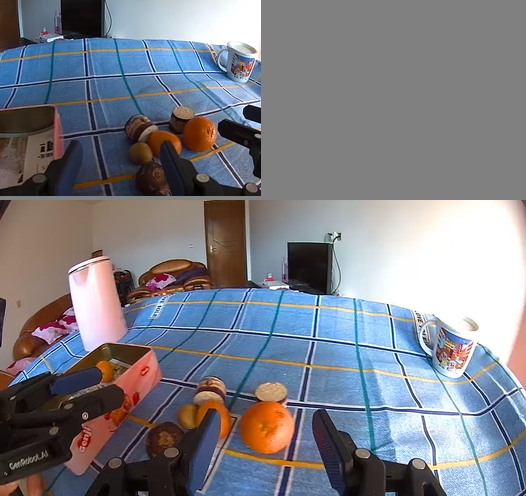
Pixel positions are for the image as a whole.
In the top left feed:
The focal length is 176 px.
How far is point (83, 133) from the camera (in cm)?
23.3
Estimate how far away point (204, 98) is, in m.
0.324
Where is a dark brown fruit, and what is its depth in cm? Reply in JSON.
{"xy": [152, 181], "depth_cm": 14.9}
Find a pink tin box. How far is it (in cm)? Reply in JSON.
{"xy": [57, 134], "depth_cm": 17.3}
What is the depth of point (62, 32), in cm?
202.7
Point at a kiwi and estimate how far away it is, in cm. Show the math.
Location: (140, 153)
Edges: (129, 157), (150, 149)
Span in pixels = √((150 − 129)² + (157 − 149)²) = 22 px
Real span ≈ 2.5 cm
Distance = focal length × real span ÷ span in pixels = 176 × 2.5 ÷ 22 = 20.0 cm
